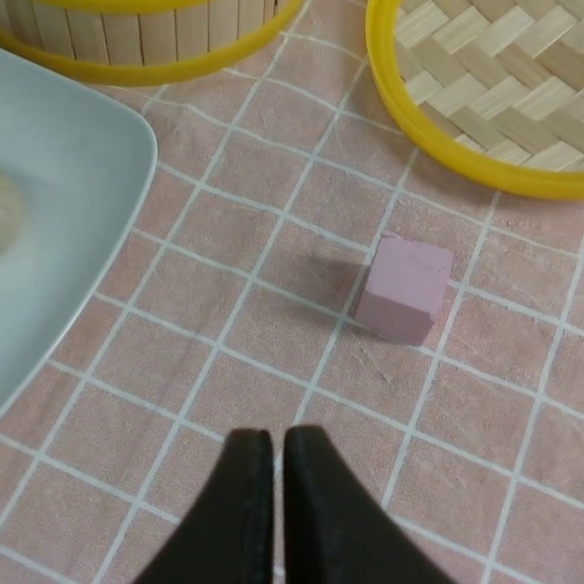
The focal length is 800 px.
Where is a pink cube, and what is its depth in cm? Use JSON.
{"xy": [407, 280], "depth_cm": 35.5}
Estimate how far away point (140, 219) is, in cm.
40.6
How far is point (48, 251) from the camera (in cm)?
38.8
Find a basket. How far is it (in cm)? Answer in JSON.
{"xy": [121, 16], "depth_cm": 40.6}
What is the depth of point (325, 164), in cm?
42.4
